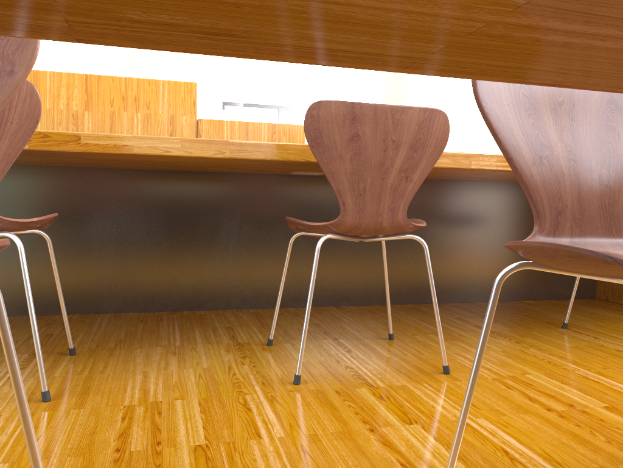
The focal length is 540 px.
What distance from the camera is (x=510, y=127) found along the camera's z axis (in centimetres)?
81

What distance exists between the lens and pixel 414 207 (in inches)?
94.1

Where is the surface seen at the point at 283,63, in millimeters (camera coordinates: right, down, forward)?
(-357, -2204, 6967)

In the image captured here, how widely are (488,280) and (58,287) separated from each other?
1839 millimetres

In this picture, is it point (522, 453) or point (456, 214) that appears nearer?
point (522, 453)

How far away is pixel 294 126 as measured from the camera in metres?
2.46

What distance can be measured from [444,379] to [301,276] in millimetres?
990

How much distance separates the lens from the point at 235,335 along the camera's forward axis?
1.79 meters

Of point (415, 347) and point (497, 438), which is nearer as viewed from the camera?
point (497, 438)

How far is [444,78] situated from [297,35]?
2505 mm

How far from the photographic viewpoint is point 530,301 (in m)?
2.55

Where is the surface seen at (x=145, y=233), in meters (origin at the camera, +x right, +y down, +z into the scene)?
(-0.65, 0.00, 2.10)

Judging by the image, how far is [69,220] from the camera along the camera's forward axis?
202cm

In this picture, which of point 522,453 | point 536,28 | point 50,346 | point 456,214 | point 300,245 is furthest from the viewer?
point 456,214

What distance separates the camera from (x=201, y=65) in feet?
22.0

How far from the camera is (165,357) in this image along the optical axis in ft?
4.99

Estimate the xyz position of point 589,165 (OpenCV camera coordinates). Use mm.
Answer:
(437, -108, 848)

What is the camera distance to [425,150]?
1.39m

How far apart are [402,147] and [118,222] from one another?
121 centimetres

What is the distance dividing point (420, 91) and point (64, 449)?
2.28 m

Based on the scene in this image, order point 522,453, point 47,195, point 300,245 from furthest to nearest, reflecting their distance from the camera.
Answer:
point 300,245 > point 47,195 > point 522,453

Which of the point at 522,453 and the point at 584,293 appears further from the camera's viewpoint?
the point at 584,293

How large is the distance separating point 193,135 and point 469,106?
4.18m
